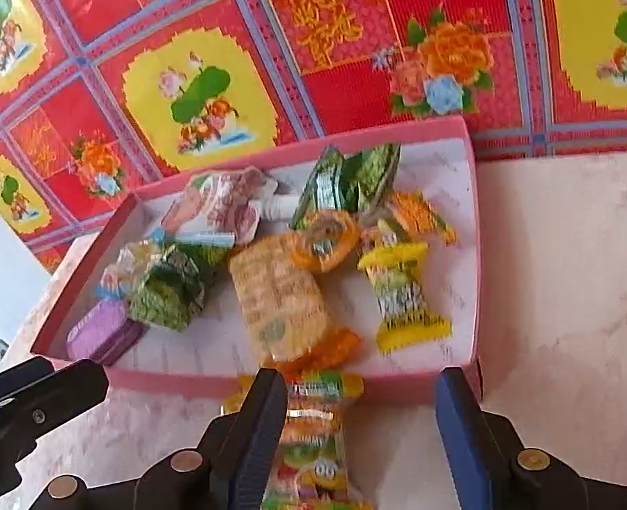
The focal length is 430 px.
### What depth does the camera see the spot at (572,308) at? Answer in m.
0.162 meters

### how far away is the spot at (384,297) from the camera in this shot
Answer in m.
0.180 meters

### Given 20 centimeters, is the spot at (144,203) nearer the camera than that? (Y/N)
N

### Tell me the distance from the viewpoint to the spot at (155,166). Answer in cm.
33.5 centimeters

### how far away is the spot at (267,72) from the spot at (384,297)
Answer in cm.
16.6 centimeters

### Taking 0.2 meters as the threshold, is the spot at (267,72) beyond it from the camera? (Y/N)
Y

